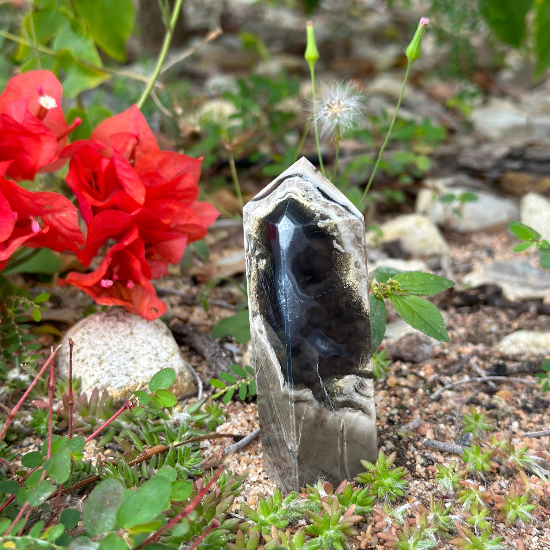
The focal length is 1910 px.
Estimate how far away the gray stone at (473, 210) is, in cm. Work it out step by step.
Opposite edges: (416, 202), (519, 217)
Actual size: about 4.3 cm
Apparent size = sqrt((519 - 416)^2 + (217 - 202)^2) = 104 px
Depth = focal length * actual size / apparent size = 1910 * 4.3 / 104 = 79.0 cm
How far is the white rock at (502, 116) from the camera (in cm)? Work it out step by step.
Opposite edges: (469, 118), (528, 118)
Actual size: about 3.2 cm
Apparent size = 528 - 469 = 59 px
Depth = focal length * actual size / apparent size = 1910 * 3.2 / 59 = 103.6 cm
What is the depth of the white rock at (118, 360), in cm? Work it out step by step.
Opposite edges: (58, 374), (193, 374)
Actual size: about 4.0 cm
Apparent size = 193 - 58 = 135 px
Depth = focal length * actual size / apparent size = 1910 * 4.0 / 135 = 56.6 cm
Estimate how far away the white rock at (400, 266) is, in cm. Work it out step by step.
Opposite edges: (367, 265), (427, 265)
Actual size: about 2.0 cm
Apparent size = 427 - 367 = 60 px
Depth = focal length * actual size / apparent size = 1910 * 2.0 / 60 = 63.7 cm
